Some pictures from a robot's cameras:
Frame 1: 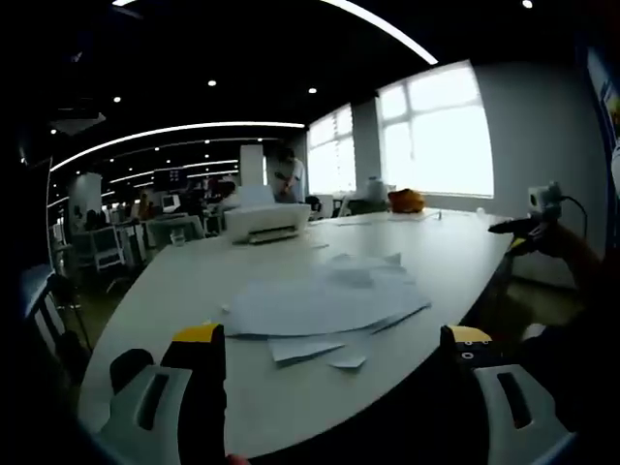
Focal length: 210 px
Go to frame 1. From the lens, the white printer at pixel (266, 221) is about 37.5 inches away.
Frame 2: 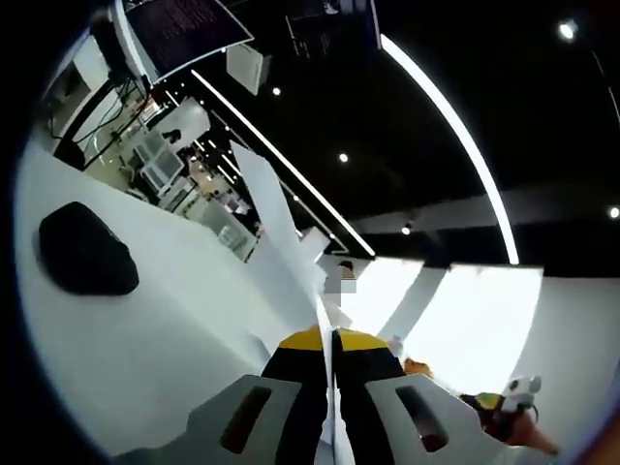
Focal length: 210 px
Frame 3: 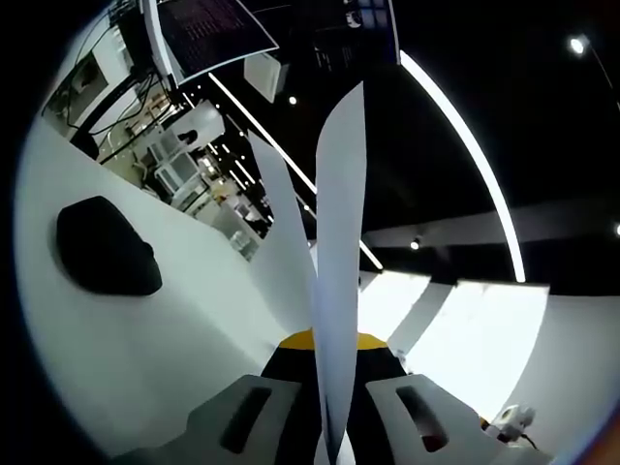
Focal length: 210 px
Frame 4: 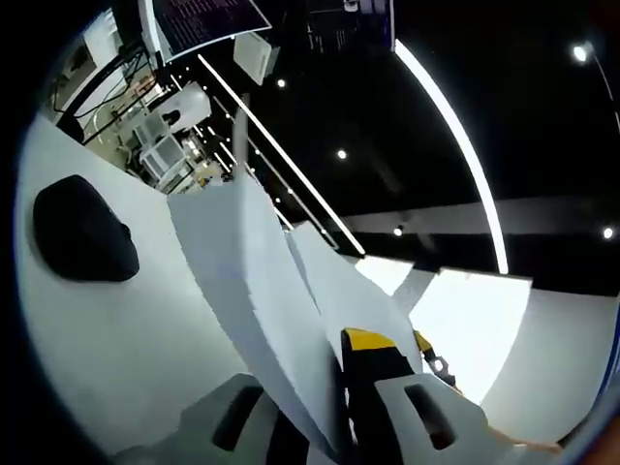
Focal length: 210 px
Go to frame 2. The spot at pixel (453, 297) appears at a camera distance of 100.9 inches.
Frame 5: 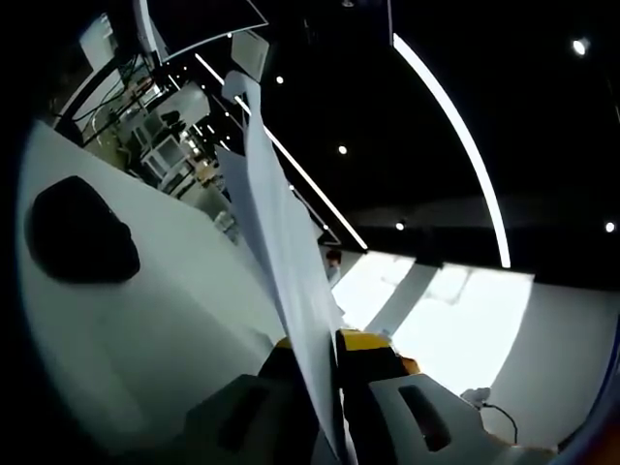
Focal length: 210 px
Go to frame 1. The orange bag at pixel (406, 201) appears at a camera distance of 65.2 inches.
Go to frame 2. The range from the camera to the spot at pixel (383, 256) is 194.4 inches.
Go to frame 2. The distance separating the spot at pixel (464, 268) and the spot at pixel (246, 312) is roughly 134.7 inches.
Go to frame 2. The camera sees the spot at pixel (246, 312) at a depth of 13.4 inches.
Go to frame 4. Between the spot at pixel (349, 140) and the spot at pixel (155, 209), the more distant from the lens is the spot at pixel (349, 140).
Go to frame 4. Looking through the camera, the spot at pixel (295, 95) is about 109.5 inches away.
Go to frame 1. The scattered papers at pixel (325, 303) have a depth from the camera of 14.5 inches.
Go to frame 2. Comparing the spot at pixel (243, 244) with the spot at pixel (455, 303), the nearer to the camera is the spot at pixel (243, 244).
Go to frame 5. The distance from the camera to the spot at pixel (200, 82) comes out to 148.8 inches.
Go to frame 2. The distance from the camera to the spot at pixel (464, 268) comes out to 109.3 inches.
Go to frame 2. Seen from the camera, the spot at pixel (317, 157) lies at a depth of 142.4 inches.
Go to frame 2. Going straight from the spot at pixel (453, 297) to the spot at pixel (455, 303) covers 5.4 inches.
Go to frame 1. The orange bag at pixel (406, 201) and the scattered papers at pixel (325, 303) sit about 59.3 inches from each other.
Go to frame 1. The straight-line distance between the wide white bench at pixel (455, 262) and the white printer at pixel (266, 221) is 32.1 inches.
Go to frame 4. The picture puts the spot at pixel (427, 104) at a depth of 66.2 inches.
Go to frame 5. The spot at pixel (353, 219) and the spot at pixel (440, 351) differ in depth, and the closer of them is the spot at pixel (440, 351).
